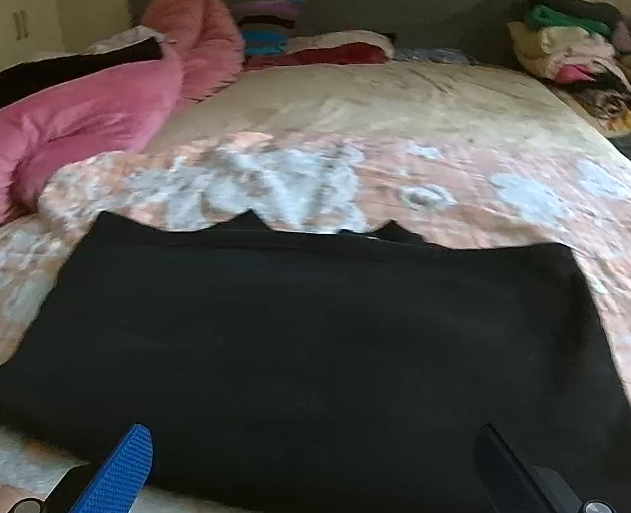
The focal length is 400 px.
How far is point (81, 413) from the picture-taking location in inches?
7.57

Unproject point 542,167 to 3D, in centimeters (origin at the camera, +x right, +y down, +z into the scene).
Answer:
(34.3, -14.8, 53.2)

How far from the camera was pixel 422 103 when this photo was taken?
863 mm

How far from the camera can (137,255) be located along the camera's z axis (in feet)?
1.062

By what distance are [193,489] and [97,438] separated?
67 mm

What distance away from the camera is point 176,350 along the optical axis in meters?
0.230

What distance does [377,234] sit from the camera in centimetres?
33.9

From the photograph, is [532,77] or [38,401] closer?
[38,401]

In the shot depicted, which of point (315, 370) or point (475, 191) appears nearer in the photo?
point (315, 370)

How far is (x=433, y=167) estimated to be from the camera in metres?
0.512

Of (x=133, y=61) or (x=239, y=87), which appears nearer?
(x=133, y=61)

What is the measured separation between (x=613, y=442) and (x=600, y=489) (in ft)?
0.088

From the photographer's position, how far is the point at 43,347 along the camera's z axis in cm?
23.5

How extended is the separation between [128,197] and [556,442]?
1.766 ft

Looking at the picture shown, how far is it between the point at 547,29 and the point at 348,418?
1.660 m

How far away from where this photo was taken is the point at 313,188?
459 millimetres

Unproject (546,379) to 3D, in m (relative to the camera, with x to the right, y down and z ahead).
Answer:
(0.132, 0.065, 0.192)

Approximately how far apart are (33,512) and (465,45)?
205.7 centimetres

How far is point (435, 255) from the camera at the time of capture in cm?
30.6

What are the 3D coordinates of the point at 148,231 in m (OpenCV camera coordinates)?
(-0.151, -0.027, 0.342)

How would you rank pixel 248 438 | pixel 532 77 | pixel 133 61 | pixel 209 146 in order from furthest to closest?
pixel 532 77, pixel 133 61, pixel 209 146, pixel 248 438

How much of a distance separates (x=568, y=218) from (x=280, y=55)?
1550mm

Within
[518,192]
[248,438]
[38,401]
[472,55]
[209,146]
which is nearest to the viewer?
[248,438]
